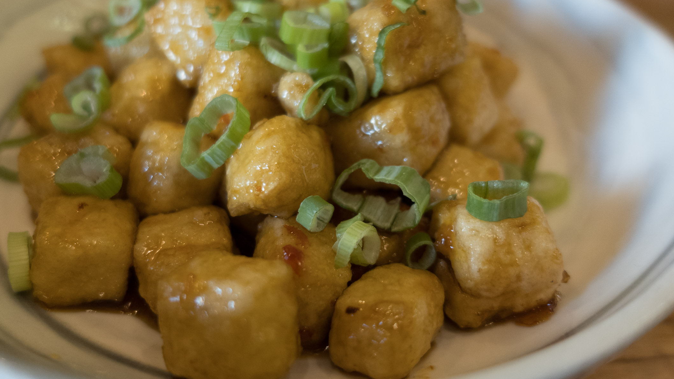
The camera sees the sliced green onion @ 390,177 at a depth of 5.6in.
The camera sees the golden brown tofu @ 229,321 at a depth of 4.6in.
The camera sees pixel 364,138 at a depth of 5.9in.
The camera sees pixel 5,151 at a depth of 6.8in.
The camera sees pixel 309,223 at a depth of 5.3in.
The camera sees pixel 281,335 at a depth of 4.7in.
